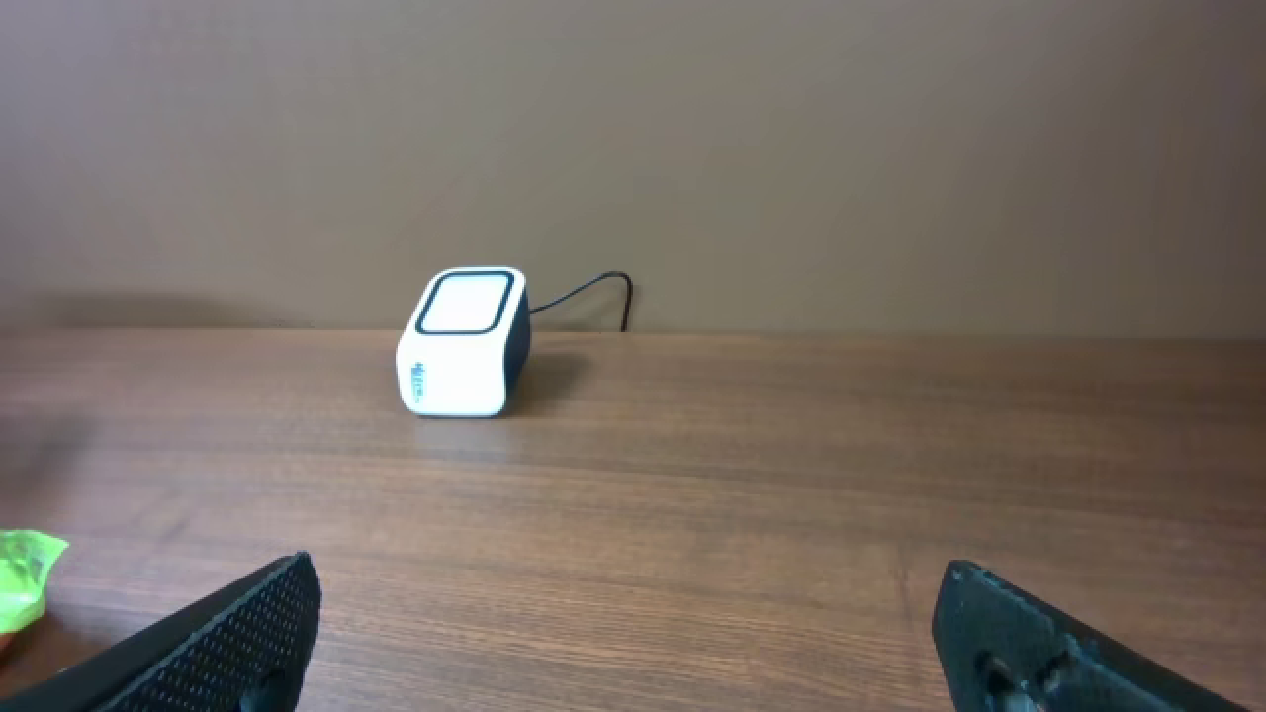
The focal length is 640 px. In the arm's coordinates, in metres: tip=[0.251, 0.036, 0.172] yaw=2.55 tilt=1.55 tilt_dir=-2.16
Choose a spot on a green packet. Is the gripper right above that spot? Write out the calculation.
Green packet: pixel (36, 562)
Going straight down, the gripper lands: below the image
Offset right in the image ≈ -0.305 m
Offset up in the image ≈ 0.166 m
Image right, in the arm's axes = (cos(yaw), sin(yaw)) = (cos(2.55), sin(2.55)) = (-0.830, 0.558)
Image up, in the arm's axes = (-sin(yaw), cos(yaw)) = (-0.558, -0.830)
Move = offset right × image right + offset up × image up = -0.305 × (-0.830, 0.558) + 0.166 × (-0.558, -0.830) = (0.161, -0.308) m
Goal = tip + move = (0.251, 0.036) + (0.161, -0.308) = (0.412, -0.272) m
Length of the move = √(0.161² + (-0.308)²) = 0.348 m
Lined up (within 0.02 m)? 0.348 ≥ 0.02, so no
